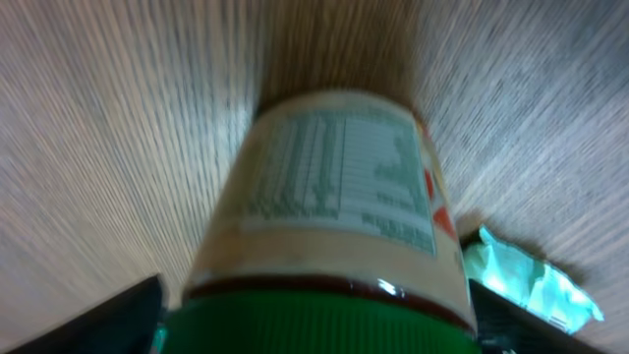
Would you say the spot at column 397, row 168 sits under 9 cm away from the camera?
Yes
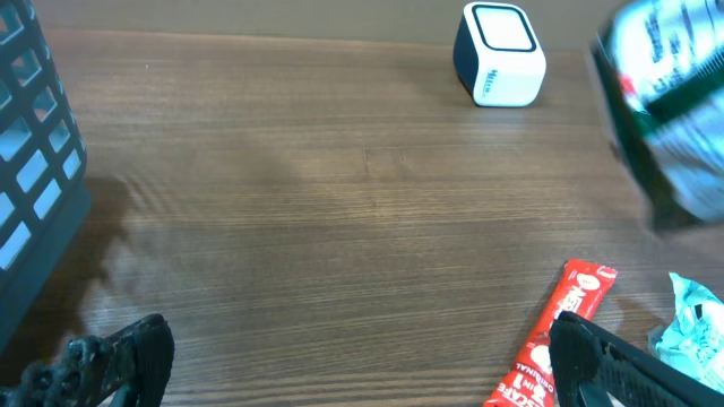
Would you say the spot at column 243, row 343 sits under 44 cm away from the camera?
Yes
